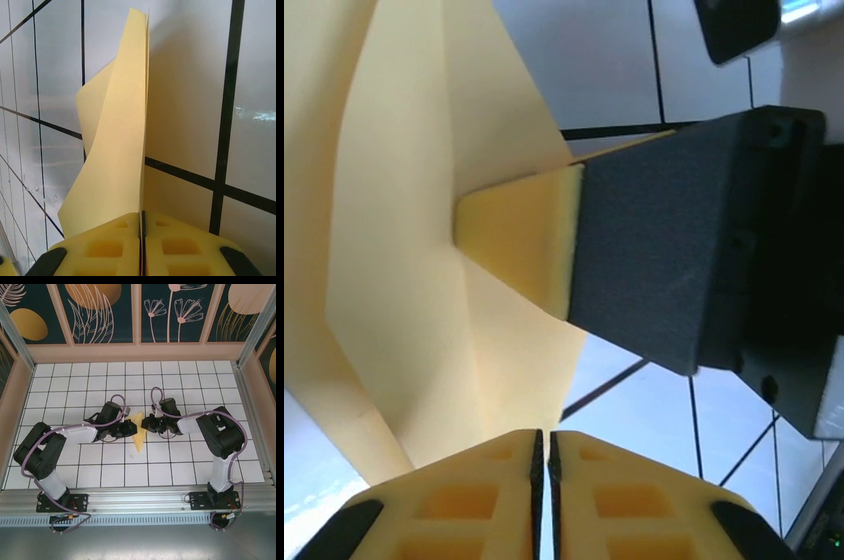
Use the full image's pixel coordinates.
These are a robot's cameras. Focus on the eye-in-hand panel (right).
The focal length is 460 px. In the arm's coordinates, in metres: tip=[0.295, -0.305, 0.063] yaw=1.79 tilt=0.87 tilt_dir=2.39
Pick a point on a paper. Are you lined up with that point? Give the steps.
Paper: at (403, 257)
Going straight down, the gripper lands at: (417, 400)
Error right in the picture ≈ -0.004 m
Error up in the picture ≈ 0.041 m
Picture right, in the arm's axes = (cos(yaw), sin(yaw)) = (cos(1.79), sin(1.79)) = (-0.217, 0.976)
Picture up, in the arm's axes = (-sin(yaw), cos(yaw)) = (-0.976, -0.217)
Move = error right · picture right + error up · picture up = -0.004 · (-0.217, 0.976) + 0.041 · (-0.976, -0.217) = (-0.039, -0.013) m
New position = tip + move = (0.295, -0.305) + (-0.039, -0.013) = (0.256, -0.318) m
Distance to move = √((-0.039)² + (-0.013)²) = 0.041 m
Lined up (within 0.02 m)? 0.041 ≥ 0.02, so no
